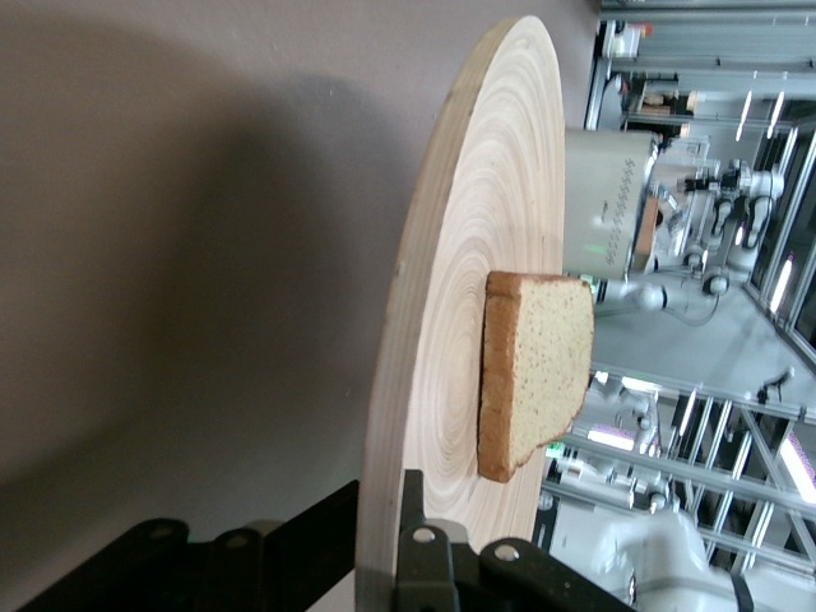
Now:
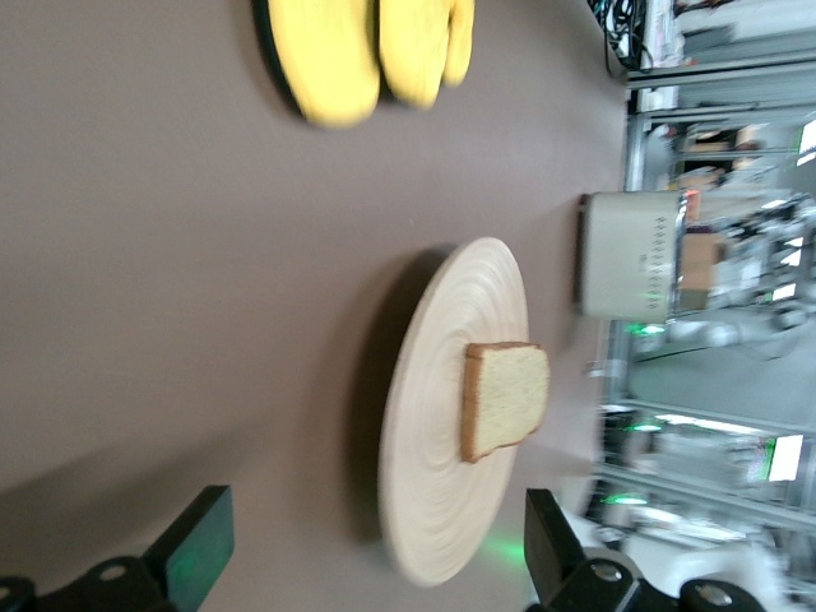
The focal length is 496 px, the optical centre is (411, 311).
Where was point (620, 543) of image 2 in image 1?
[554, 511]
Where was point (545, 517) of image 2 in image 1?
on the gripper
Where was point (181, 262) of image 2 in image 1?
out of view
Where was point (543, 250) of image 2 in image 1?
hidden
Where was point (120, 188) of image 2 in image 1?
out of view
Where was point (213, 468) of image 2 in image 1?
out of view
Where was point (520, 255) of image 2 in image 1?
hidden
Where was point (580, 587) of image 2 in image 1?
on the gripper
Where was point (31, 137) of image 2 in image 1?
out of view
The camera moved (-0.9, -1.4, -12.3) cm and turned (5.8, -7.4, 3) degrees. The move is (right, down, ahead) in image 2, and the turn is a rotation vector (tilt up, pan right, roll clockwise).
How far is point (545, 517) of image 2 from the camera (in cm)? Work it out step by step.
In image 1: it moves with the camera, so can't triangulate
Depth ≈ 13.0 cm
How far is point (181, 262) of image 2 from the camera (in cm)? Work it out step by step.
In image 1: out of view, so can't triangulate
Depth ≈ 21.5 cm
